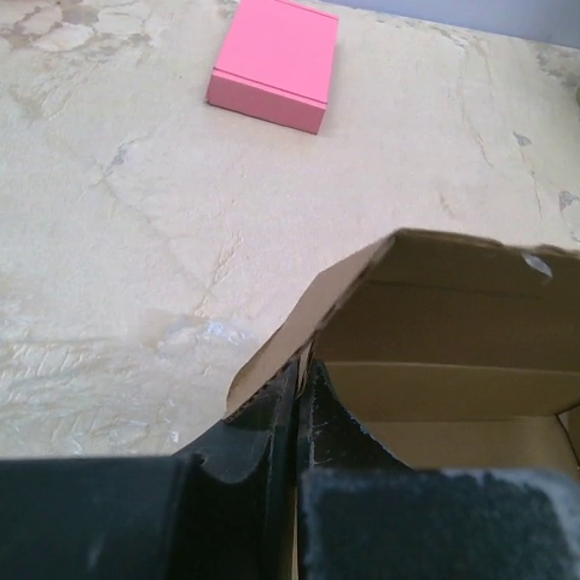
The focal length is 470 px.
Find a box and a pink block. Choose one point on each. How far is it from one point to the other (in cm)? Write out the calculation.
Box: at (479, 353), depth ≈ 18.0 cm
Pink block: at (271, 75), depth ≈ 32.8 cm
Offset across the image ≈ 20.1 cm
Depth offset = 32.8 - 18.0 = 14.8 cm
Distance = √(offset across the image² + depth offset²) = √(20.1² + 14.8²) = 25.0 cm
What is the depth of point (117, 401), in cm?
21.2
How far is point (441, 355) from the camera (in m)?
0.180
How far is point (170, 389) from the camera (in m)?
0.222
